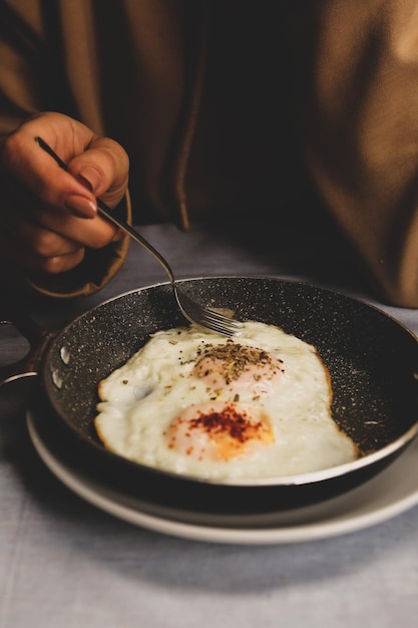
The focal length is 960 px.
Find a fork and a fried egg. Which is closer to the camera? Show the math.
Fork: at (181, 298), depth ~ 57.5 cm
Fried egg: at (223, 405), depth ~ 49.5 cm
Compare the depths: 49.5 < 57.5
Answer: fried egg
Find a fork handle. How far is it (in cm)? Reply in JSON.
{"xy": [111, 216], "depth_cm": 53.2}
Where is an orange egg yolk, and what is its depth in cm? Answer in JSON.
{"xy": [219, 431], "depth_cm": 47.0}
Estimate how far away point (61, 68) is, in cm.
69.6
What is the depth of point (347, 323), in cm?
56.1
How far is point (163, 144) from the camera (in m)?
0.737
